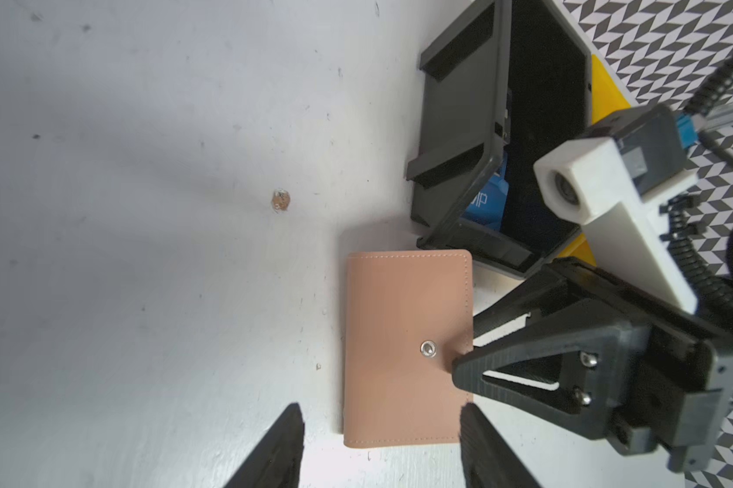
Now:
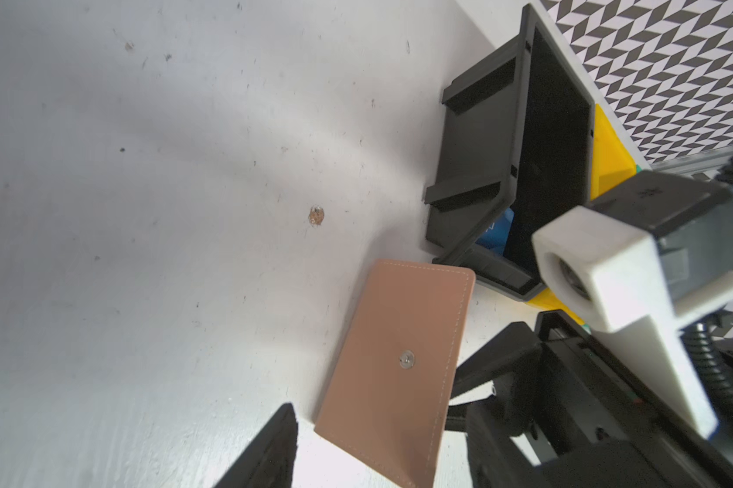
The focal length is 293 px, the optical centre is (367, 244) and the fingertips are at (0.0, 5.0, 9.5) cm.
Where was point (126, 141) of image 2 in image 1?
[41, 127]
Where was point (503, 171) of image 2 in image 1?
[487, 130]
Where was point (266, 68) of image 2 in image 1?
[209, 37]
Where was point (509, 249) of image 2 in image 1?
[506, 225]
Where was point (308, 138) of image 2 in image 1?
[264, 114]
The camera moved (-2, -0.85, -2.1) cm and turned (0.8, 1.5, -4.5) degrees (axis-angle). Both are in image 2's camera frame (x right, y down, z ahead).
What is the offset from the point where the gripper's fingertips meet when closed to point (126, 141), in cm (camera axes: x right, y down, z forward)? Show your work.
In image 1: (41, 127)
Lens distortion: small
Without the rotation = (41, 127) rotated by (-0.8, -1.5, 4.5) degrees = (36, 102)
Disparity in x = 36 − 126 = -90 px
Pixels from centre = 36 − 367 = -331 px
Depth = (focal length × move right − pixels from centre × move ahead) ÷ disparity = (293 × (-2) − (-331) × (-2.1)) ÷ (-90) = (-586 − 695.1) ÷ (-90) = -1281.1 ÷ (-90) = 14.2 cm
Right of the camera ≈ -11.8 cm
Down from the camera ≈ -4.7 cm
From the fingertips = (right, down, depth) − fingertips = (-11.8, -4.7, 14.2) − (0.0, 5.0, 9.5) = (-11.8, -9.7, 4.7) cm
Between the fingers? no
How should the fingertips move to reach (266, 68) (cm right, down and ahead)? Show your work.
In image 1: (209, 37)
Lens distortion: small
Without the rotation = (209, 37) rotated by (-0.8, -1.5, 4.5) degrees = (217, 28)
Disparity in x = 217 − 266 = -49 px
Pixels from centre = 217 − 367 = -150 px
Depth = (focal length × move right − pixels from centre × move ahead) ÷ disparity = (293 × (-2) − (-150) × (-2.1)) ÷ (-49) = (-586 − 315) ÷ (-49) = -901 ÷ (-49) = 18.4 cm
Right of the camera ≈ -6.4 cm
Down from the camera ≈ -10.4 cm
From the fingertips = (right, down, depth) − fingertips = (-6.4, -10.4, 18.4) − (0.0, 5.0, 9.5) = (-6.4, -15.4, 8.9) cm
Between the fingers? no
